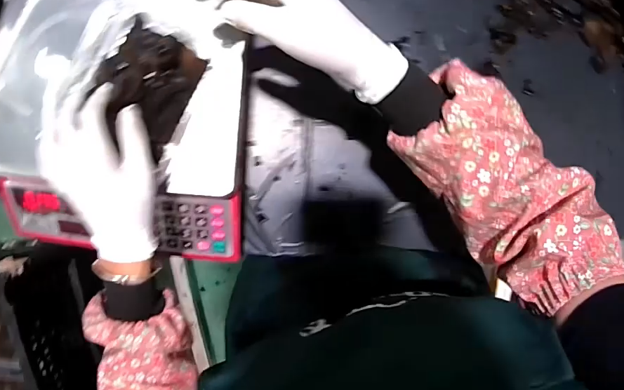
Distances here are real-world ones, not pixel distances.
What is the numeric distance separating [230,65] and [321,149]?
0.163 metres

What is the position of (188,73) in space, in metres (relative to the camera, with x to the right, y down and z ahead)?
(-0.111, -0.108, 0.363)

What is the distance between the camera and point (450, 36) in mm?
513

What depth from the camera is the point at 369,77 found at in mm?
297

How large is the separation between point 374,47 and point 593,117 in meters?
0.447

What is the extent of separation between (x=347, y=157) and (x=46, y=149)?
334 mm

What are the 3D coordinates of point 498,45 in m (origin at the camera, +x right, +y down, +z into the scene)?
(0.251, -0.189, 0.505)

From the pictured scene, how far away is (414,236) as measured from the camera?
0.517 metres

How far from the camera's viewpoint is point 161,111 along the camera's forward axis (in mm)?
353

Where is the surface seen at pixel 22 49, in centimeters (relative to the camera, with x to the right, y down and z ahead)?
(-31.2, -14.9, 36.6)

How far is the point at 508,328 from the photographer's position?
9.70 inches

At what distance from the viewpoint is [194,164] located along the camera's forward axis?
40.5 cm

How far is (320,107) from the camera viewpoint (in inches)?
20.36

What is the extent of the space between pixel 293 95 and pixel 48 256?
0.382m

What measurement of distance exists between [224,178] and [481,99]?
0.245 m

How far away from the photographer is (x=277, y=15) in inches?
10.94

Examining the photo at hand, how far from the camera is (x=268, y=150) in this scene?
19.79 inches

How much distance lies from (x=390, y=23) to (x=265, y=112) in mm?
192
